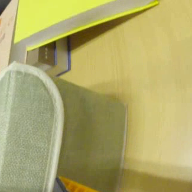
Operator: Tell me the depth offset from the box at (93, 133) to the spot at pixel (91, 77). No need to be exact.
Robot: ~0.13 m
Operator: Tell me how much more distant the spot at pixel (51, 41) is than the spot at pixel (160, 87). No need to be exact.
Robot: ~0.10 m
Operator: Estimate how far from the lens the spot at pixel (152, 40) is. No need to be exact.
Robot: ~0.26 m
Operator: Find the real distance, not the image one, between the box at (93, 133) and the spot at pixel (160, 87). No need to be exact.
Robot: ~0.11 m
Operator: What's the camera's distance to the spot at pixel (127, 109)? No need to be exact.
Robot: ~0.26 m
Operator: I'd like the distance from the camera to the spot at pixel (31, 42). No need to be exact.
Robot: ~0.32 m
